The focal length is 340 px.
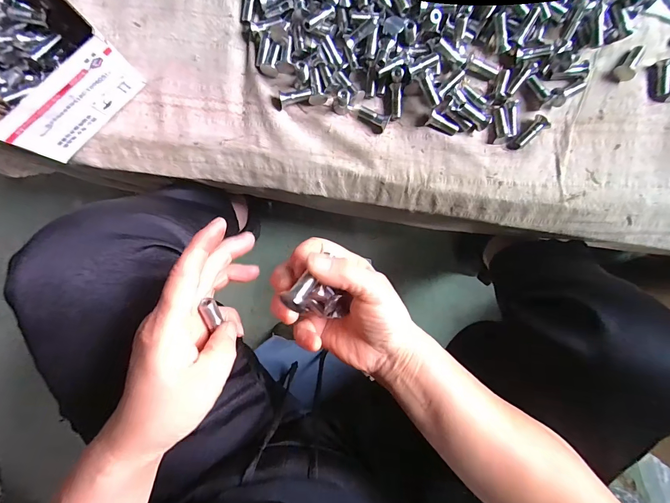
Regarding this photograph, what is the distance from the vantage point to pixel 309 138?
0.365 meters

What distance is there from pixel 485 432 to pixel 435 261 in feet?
1.427

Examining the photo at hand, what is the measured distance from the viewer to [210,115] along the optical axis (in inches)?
14.61

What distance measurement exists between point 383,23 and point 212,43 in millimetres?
185

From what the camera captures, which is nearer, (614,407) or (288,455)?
(614,407)

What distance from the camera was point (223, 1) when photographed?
36.8cm

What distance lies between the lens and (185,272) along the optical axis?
0.207 m

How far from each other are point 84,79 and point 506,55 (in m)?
0.423

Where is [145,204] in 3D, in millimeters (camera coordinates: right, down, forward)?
(-179, -44, 317)

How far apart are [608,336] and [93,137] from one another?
20.32 inches

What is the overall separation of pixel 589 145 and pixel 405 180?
20.4 centimetres

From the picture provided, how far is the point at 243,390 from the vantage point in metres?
0.355

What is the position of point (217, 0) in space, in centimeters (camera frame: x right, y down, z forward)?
(-12.8, -27.5, 36.7)

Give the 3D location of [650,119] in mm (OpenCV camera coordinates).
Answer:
(346, -145, 369)

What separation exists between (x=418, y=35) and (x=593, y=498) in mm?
424

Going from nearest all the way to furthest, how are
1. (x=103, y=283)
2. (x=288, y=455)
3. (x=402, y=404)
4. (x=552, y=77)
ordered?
(x=103, y=283) → (x=402, y=404) → (x=288, y=455) → (x=552, y=77)

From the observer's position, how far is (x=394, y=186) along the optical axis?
1.210ft

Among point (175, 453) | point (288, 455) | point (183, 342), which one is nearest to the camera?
point (183, 342)

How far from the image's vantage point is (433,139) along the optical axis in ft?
1.196

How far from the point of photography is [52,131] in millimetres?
325

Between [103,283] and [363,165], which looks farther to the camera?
[363,165]

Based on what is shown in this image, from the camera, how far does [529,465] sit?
22.9 centimetres

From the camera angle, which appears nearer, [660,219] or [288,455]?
[288,455]
